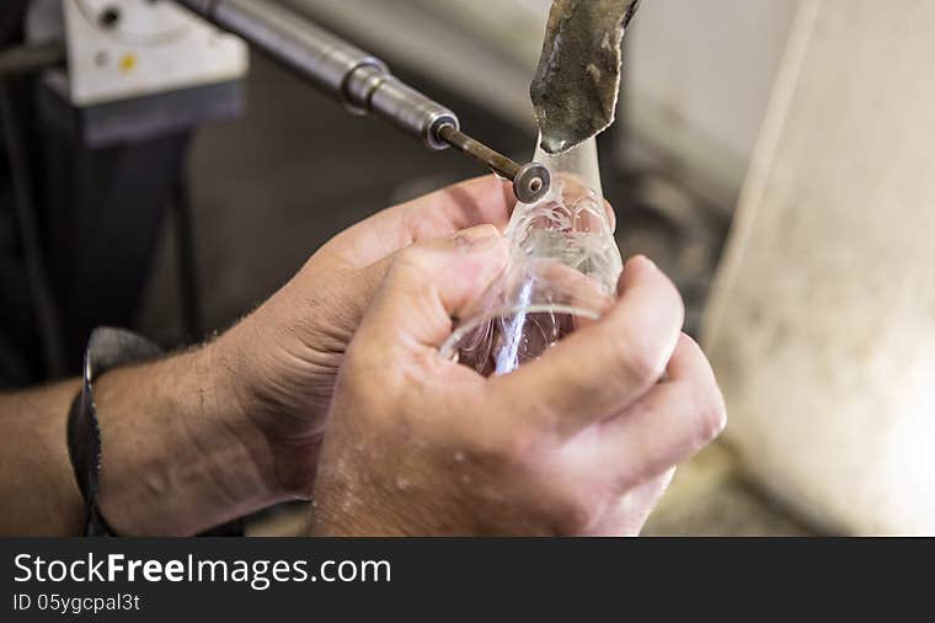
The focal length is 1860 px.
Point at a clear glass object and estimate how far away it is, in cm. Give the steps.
Pixel: (544, 272)
Edges: (487, 373), (596, 147)
Apparent span = sqrt((596 - 487)^2 + (373 - 147)^2) = 251 px
True span ≈ 11.0 cm
Depth = focal length * true span / apparent span = 1860 * 11.0 / 251 = 81.5 cm
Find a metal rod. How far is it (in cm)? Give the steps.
Pixel: (501, 165)
Edges: (439, 128), (548, 191)
Apparent span = sqrt((548 - 439)^2 + (191 - 128)^2) = 126 px
True span ≈ 5.4 cm
Depth = focal length * true span / apparent span = 1860 * 5.4 / 126 = 79.7 cm
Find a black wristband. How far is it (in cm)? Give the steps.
Pixel: (85, 414)
Edges: (85, 532), (115, 328)
Apparent span = sqrt((115 - 85)^2 + (532 - 328)^2) = 206 px
True span ≈ 10.3 cm
Depth = focal length * true span / apparent span = 1860 * 10.3 / 206 = 93.0 cm
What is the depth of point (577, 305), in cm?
79.1
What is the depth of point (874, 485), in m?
1.073
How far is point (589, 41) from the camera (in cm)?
77.5
